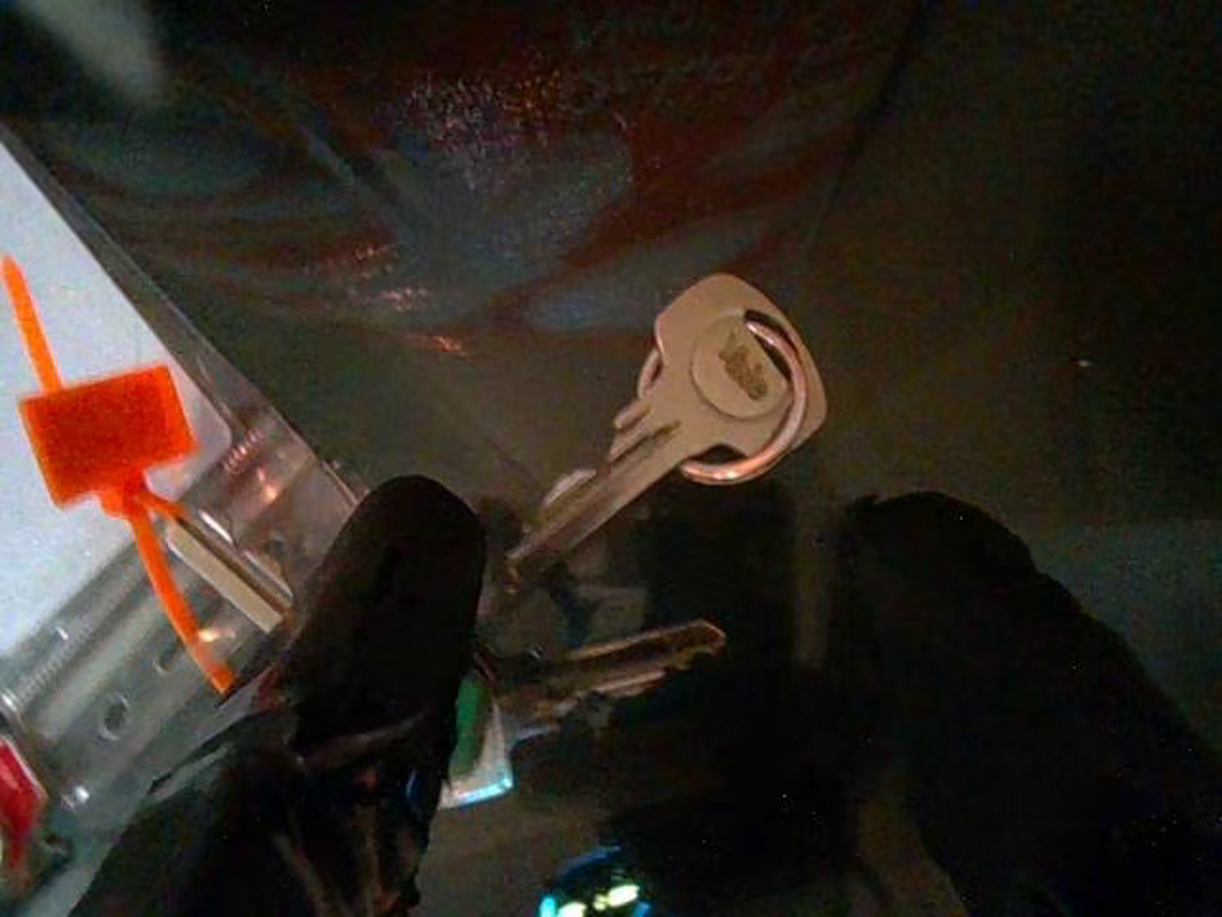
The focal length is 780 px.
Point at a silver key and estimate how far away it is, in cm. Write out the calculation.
Position in the image: (715, 392)
Opposite edges: (506, 558), (790, 327)
Apparent size = sqrt((790 - 506)^2 + (558 - 327)^2) = 366 px
Physical size: about 5.2 cm
Depth = focal length * physical size / apparent size = 780 * 5.2 / 366 = 11.1 cm
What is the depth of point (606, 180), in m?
0.122
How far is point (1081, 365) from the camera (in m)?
0.110
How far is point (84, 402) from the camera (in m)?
0.110
